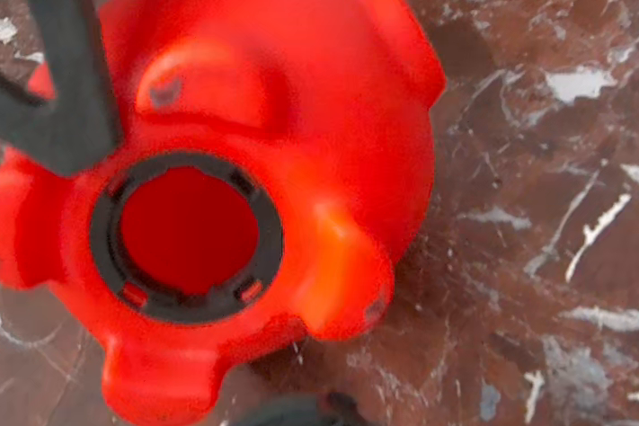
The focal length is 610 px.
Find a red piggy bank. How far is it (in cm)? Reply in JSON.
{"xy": [270, 38], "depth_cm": 12.8}
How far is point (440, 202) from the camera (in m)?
0.197
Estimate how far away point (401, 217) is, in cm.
14.9
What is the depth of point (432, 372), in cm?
16.7
